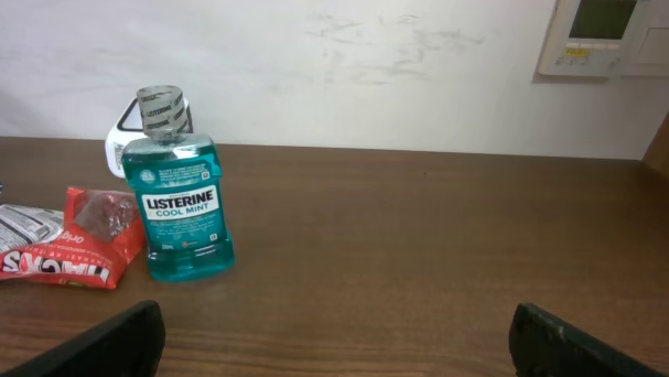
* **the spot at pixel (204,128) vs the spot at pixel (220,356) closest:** The spot at pixel (220,356).
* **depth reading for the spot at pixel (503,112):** 60.3 centimetres.
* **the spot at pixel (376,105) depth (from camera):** 59.8 centimetres.
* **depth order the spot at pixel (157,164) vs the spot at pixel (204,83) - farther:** The spot at pixel (204,83).
